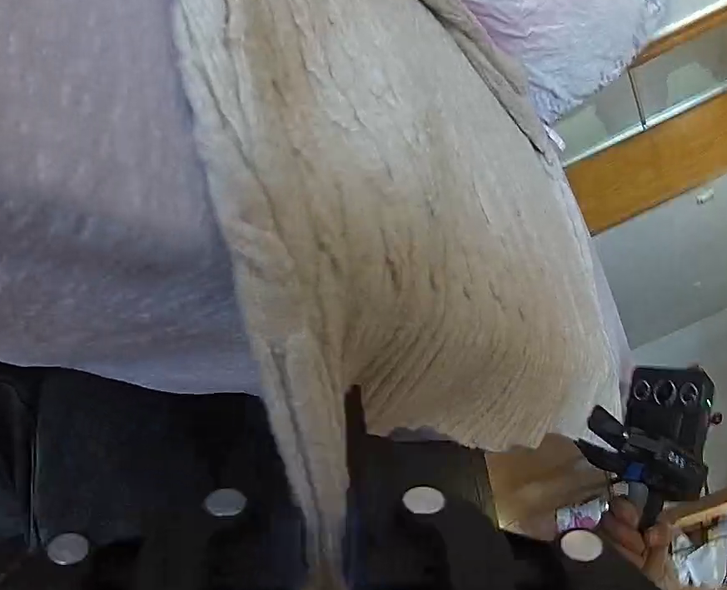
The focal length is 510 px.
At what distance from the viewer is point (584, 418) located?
298 millimetres

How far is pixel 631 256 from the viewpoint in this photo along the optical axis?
2207 mm

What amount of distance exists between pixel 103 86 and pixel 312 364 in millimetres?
59

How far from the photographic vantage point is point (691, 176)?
1.630m

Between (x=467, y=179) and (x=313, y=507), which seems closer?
(x=313, y=507)

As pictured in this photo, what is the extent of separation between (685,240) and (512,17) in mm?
2162

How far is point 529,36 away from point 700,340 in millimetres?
3868

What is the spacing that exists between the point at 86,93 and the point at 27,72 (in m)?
0.010

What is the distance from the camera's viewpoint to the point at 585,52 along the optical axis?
63.4 centimetres

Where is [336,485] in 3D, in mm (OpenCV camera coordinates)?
(-4, 35, 89)

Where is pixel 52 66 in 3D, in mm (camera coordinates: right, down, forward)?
(-46, -34, 61)

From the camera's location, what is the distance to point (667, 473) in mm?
329

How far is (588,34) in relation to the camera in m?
0.602

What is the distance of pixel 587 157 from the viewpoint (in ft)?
5.978

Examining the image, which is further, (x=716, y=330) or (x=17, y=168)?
(x=716, y=330)

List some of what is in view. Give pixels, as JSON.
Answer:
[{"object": "cream fleece garment", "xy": [376, 168]}]

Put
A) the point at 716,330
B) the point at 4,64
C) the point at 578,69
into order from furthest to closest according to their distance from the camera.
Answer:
the point at 716,330, the point at 578,69, the point at 4,64

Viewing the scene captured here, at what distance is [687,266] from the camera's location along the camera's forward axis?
2.507 m
